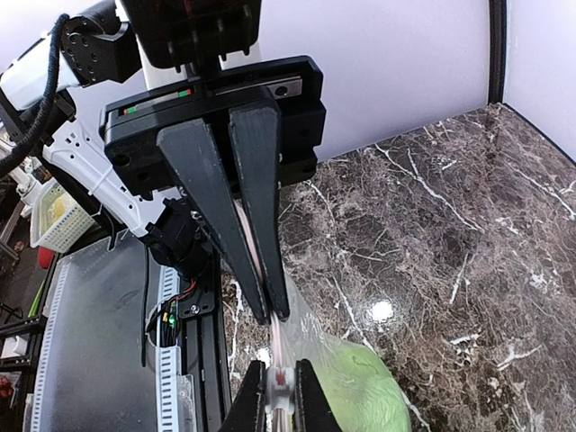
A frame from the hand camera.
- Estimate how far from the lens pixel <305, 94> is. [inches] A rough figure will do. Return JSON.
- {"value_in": 5}
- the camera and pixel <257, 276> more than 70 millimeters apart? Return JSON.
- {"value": true}
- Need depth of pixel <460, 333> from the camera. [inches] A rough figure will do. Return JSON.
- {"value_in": 13}
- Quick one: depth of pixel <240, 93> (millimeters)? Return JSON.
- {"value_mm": 114}
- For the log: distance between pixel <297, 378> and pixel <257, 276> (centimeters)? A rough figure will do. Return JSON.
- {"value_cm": 4}
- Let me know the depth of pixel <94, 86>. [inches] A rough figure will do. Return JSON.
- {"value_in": 18}
